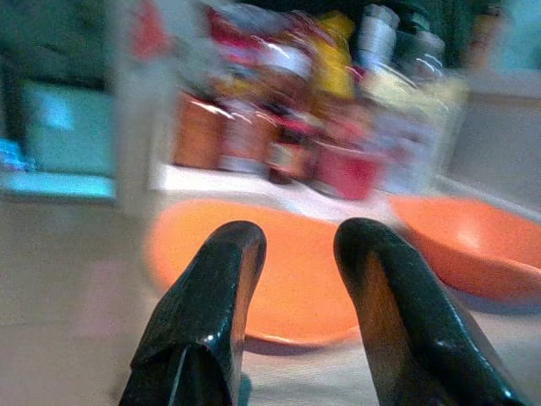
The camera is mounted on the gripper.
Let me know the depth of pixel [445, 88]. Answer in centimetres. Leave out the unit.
58.5
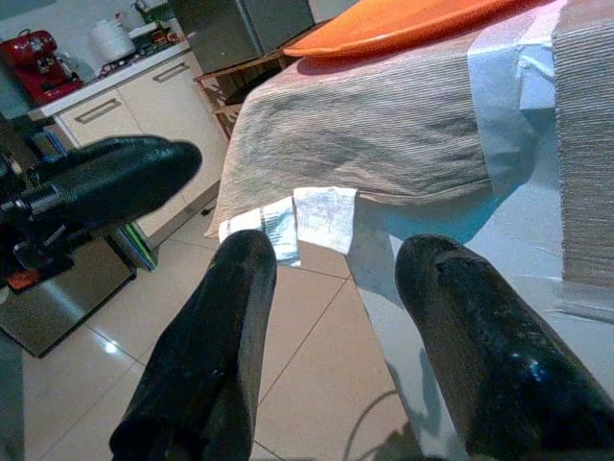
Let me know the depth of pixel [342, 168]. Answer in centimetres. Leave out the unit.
30.6
